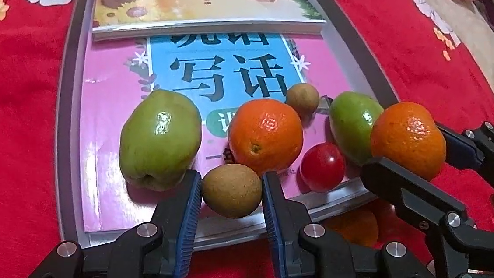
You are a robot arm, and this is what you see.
### Please work out how wide the large green fruit at pixel (160, 145) is.
1.5 inches

### what is distance between the small brown fruit at pixel (232, 191) and the large green fruit at pixel (160, 145)
1.5 inches

### Say which is more distant from the camera: the pink book at pixel (107, 160) or the small brown fruit at pixel (232, 191).
the pink book

### How far is it from the tray at pixel (66, 116) over to the red tomato-like fruit at pixel (323, 167)?
5.7 inches

